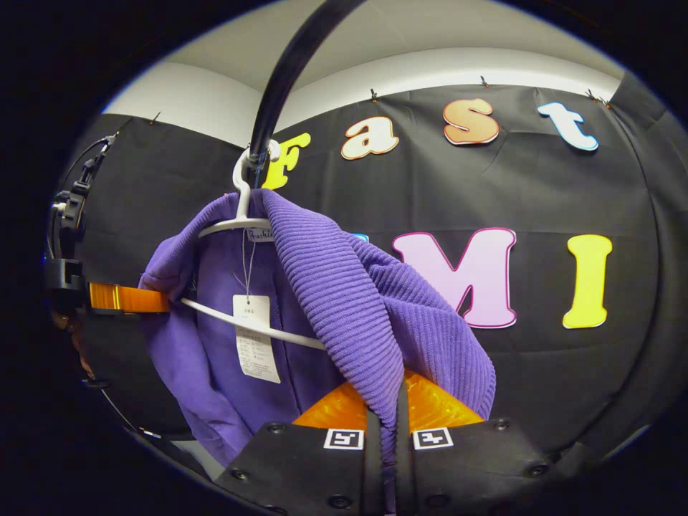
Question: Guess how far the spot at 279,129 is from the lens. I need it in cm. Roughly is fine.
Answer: 114 cm

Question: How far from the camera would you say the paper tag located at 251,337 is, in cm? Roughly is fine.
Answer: 17 cm

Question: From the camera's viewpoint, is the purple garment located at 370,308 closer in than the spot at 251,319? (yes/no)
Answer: yes

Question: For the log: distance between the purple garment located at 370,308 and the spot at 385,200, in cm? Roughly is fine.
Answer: 60 cm

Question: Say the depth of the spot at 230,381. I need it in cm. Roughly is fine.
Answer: 17 cm

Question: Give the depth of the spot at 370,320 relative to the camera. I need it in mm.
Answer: 101 mm

